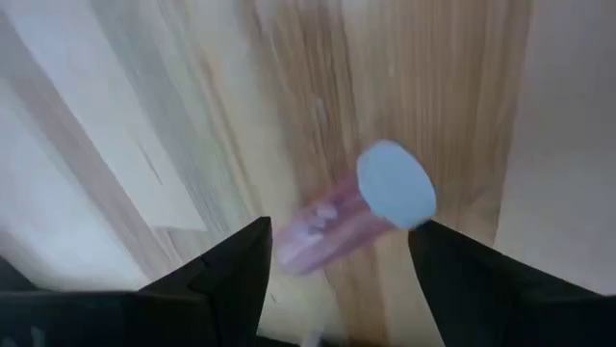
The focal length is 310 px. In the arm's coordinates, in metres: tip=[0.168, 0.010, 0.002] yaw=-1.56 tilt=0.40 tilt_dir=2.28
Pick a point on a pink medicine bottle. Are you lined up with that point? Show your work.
Pink medicine bottle: pixel (351, 217)
Going straight down, the gripper lands at: (348, 207)
Error right in the picture ~ 0.001 m
Error up in the picture ~ -0.004 m
Picture right, in the arm's axes = (cos(yaw), sin(yaw)) = (cos(-1.56), sin(-1.56)) = (0.011, -1.000)
Picture up, in the arm's axes = (-sin(yaw), cos(yaw)) = (1.000, 0.011)
Move = error right * picture right + error up * picture up = 0.001 * (0.011, -1.000) + (-0.004) * (1.000, 0.011) = (-0.004, -0.001) m
Target = tip + move = (0.168, 0.010) + (-0.004, -0.001) = (0.164, 0.009) m
Distance to move = sqrt((-0.004)**2 + (-0.001)**2) = 0.004 m
Lined up (within 0.02 m)? 0.004 < 0.02, so yes
